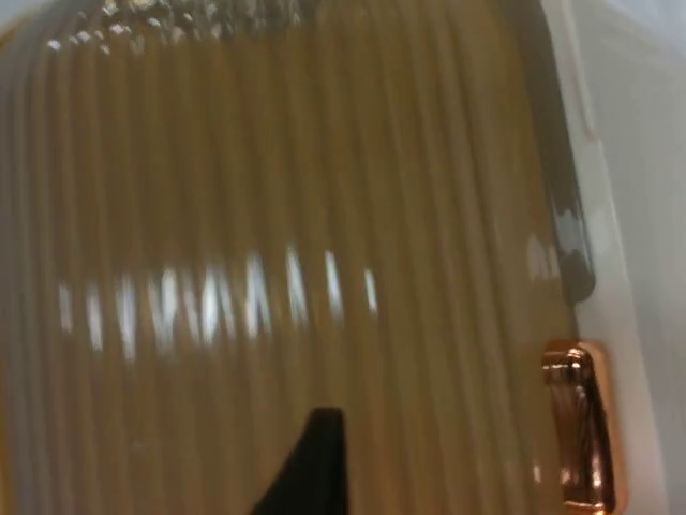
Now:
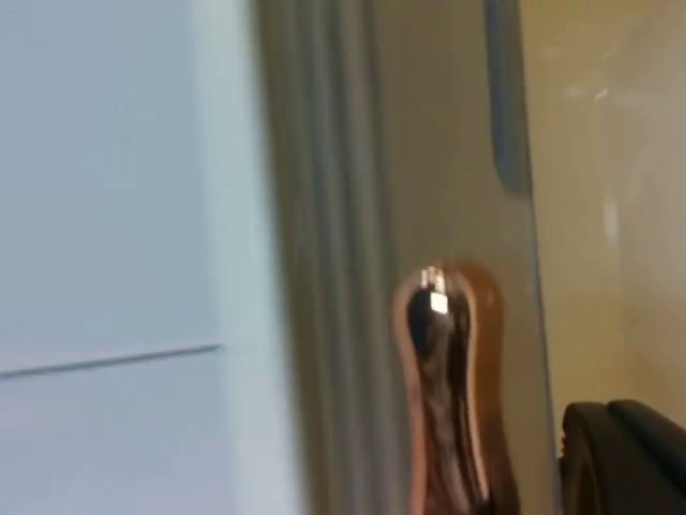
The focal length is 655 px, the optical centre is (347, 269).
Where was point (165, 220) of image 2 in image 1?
out of view
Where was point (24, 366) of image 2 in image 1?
out of view
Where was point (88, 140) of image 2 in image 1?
out of view
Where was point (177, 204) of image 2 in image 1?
out of view
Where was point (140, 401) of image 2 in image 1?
out of view
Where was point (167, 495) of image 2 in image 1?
out of view
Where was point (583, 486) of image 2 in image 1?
on the gripper
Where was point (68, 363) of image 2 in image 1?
out of view
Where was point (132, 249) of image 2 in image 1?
out of view
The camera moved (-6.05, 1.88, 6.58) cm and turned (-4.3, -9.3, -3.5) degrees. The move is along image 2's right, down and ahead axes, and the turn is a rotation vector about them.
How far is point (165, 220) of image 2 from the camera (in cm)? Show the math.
Match in image 1: out of view, so can't triangulate
Depth ≈ 39.9 cm
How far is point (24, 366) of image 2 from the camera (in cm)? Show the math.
Match in image 1: out of view, so can't triangulate
Depth ≈ 36.1 cm
